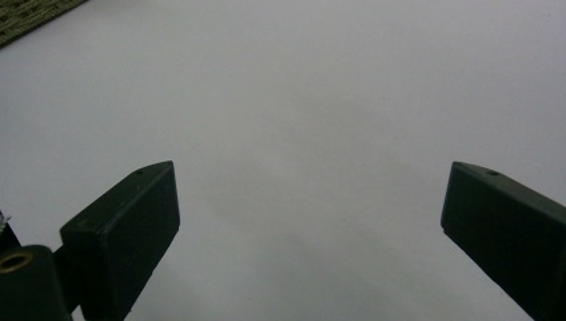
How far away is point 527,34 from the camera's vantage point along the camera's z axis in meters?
0.246

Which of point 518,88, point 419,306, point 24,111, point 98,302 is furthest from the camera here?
point 24,111

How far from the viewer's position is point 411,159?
195 mm

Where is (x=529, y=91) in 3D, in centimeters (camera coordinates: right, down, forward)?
(18.5, -5.1, 21.6)

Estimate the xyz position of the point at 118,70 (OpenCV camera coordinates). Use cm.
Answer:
(-15.2, -8.3, 26.6)

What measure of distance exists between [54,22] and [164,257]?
30.5 centimetres

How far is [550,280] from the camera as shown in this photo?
0.206 ft

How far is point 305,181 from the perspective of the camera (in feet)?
0.637

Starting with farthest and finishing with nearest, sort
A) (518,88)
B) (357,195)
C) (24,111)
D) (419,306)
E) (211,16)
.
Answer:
(211,16)
(24,111)
(518,88)
(357,195)
(419,306)

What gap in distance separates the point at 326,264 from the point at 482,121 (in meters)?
0.152

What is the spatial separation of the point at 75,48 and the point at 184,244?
244 mm

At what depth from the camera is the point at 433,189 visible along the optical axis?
0.184 meters

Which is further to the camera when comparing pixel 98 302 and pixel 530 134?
pixel 530 134

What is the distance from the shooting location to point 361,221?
17.7 centimetres

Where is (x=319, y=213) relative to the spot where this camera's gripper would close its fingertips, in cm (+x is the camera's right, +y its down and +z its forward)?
(1.4, 2.7, 6.9)

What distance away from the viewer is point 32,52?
28.8 cm

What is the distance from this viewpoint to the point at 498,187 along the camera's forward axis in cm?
7.3

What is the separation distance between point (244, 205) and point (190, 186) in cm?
4.2

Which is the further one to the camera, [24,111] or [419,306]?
[24,111]

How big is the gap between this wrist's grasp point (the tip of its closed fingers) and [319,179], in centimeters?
8.3

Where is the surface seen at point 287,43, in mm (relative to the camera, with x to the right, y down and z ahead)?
(5, -107, 265)

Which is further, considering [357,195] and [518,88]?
[518,88]

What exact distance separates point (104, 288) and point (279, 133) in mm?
165

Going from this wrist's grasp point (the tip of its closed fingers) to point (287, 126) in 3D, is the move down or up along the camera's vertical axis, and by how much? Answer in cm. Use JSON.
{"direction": "up", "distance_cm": 3.2}

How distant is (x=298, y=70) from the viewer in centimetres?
24.7

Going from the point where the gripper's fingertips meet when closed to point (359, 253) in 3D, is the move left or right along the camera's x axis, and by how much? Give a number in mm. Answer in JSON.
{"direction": "right", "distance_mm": 36}

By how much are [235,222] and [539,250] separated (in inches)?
5.86
